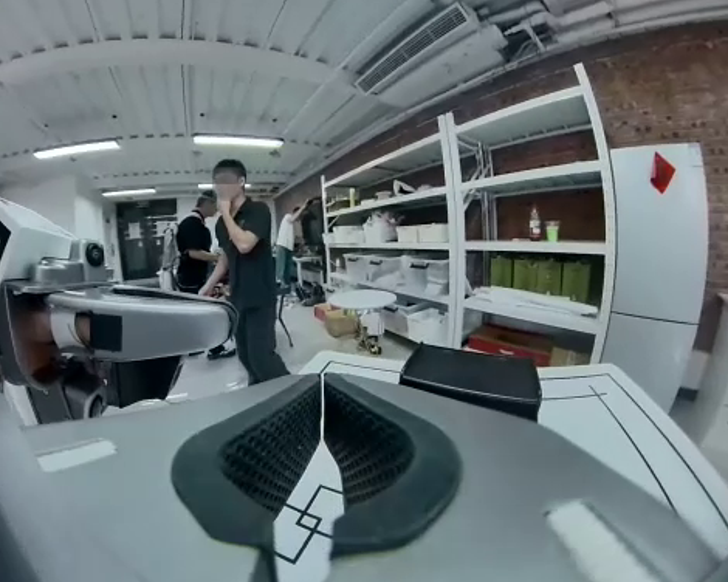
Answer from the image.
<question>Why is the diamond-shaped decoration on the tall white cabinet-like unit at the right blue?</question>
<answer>The diamond-shaped decoration is not blue; it is red.</answer>
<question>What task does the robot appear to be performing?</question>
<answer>The robot appears to be working at a white table that holds a black box, although the exact task is not clear.</answer>
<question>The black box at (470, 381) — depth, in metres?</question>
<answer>0.42</answer>
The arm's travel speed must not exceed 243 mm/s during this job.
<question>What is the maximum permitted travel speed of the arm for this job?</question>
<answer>243 mm/s</answer>
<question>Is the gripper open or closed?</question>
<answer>The gripper appears to be closed or nearly closed, with the tips of its fingers almost touching.</answer>
